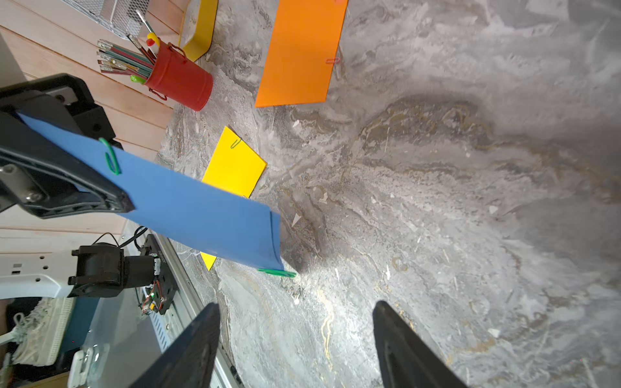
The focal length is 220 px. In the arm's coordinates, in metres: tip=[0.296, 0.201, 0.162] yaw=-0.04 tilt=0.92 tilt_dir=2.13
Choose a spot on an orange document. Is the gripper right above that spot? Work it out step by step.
Orange document: pixel (309, 22)
Where the gripper would land: (391, 281)
Offset right in the image ≈ -0.087 m
Offset up in the image ≈ 0.355 m
Image right, in the arm's axes = (cos(yaw), sin(yaw)) = (cos(-0.04), sin(-0.04)) = (0.999, -0.040)
Image up, in the arm's axes = (-sin(yaw), cos(yaw)) = (0.040, 0.999)
Move = offset right · image right + offset up · image up = -0.087 · (0.999, -0.040) + 0.355 · (0.040, 0.999) = (-0.073, 0.358) m
Goal = tip + move = (0.296, 0.201) + (-0.073, 0.358) = (0.223, 0.559) m
Length of the move = √((-0.073)² + 0.358²) = 0.365 m
Lined up (within 0.02 m)? 0.365 ≥ 0.02, so no
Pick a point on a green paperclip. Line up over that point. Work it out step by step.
Green paperclip: pixel (113, 163)
Where the gripper would land: (391, 281)
Offset right in the image ≈ -0.084 m
Offset up in the image ≈ 0.067 m
Image right, in the arm's axes = (cos(yaw), sin(yaw)) = (cos(-0.04), sin(-0.04)) = (0.999, -0.040)
Image up, in the arm's axes = (-sin(yaw), cos(yaw)) = (0.040, 0.999)
Move = offset right · image right + offset up · image up = -0.084 · (0.999, -0.040) + 0.067 · (0.040, 0.999) = (-0.081, 0.070) m
Goal = tip + move = (0.296, 0.201) + (-0.081, 0.070) = (0.215, 0.271) m
Length of the move = √((-0.081)² + 0.070²) = 0.107 m
Lined up already (within 0.02 m)? 0.107 ≥ 0.02, so no
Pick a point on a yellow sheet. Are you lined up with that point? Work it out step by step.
Yellow sheet: pixel (236, 167)
Where the gripper would land: (391, 281)
Offset right in the image ≈ -0.252 m
Offset up in the image ≈ 0.163 m
Image right, in the arm's axes = (cos(yaw), sin(yaw)) = (cos(-0.04), sin(-0.04)) = (0.999, -0.040)
Image up, in the arm's axes = (-sin(yaw), cos(yaw)) = (0.040, 0.999)
Move = offset right · image right + offset up · image up = -0.252 · (0.999, -0.040) + 0.163 · (0.040, 0.999) = (-0.245, 0.173) m
Goal = tip + move = (0.296, 0.201) + (-0.245, 0.173) = (0.051, 0.374) m
Length of the move = √((-0.245)² + 0.173²) = 0.300 m
Lined up (within 0.02 m)? 0.300 ≥ 0.02, so no
